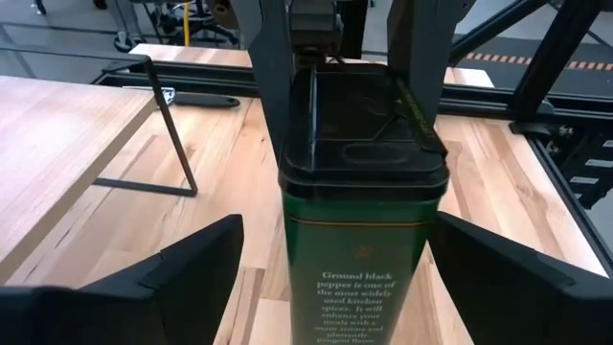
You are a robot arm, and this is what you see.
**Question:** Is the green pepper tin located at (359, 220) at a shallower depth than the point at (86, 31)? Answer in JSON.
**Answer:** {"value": true}

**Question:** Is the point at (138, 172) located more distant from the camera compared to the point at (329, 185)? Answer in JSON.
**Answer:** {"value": true}

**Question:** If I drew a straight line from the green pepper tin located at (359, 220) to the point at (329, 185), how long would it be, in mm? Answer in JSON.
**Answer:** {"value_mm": 10}

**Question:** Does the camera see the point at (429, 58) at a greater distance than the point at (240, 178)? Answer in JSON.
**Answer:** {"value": false}

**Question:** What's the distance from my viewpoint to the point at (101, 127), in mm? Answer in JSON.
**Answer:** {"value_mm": 250}

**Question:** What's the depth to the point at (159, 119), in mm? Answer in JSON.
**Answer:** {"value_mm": 509}

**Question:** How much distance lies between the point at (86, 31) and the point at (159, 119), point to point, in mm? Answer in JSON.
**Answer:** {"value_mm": 2848}

